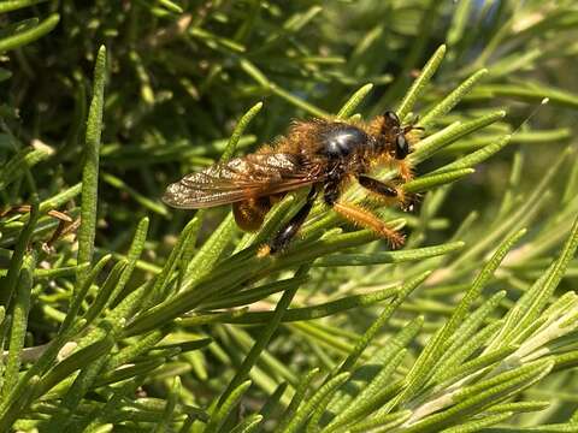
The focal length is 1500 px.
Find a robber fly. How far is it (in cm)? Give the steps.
Pixel: (300, 170)
Endpoints: (165, 201), (408, 153)
Apparent size = √((408 - 165)² + (201 - 153)²) = 248 px
True size ≈ 2.4 cm
Distance = focal length · true size / apparent size = 1500 · 2.4 / 248 = 14.5 cm
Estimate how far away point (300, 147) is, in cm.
14.9
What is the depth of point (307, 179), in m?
0.145
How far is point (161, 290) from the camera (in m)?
0.123
